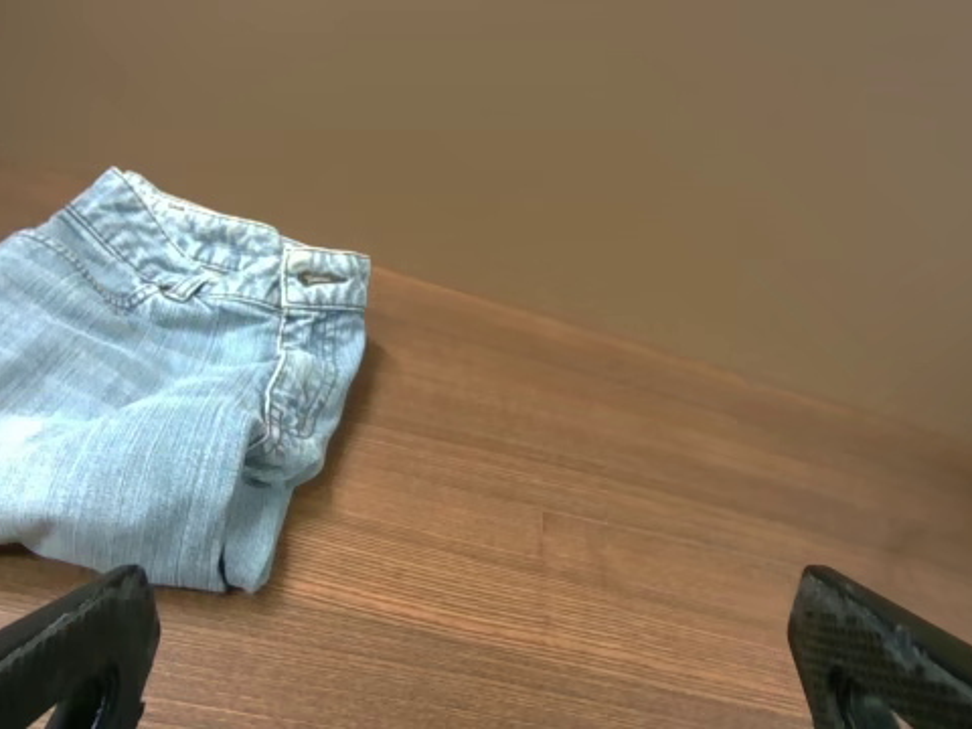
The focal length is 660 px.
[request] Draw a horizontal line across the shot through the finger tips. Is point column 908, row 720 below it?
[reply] yes
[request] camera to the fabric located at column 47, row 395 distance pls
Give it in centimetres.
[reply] ~31 centimeters
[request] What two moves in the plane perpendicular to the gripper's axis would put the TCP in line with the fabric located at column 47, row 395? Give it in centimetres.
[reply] left 21 centimeters and down 8 centimeters
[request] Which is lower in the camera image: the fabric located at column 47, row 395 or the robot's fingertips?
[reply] the robot's fingertips
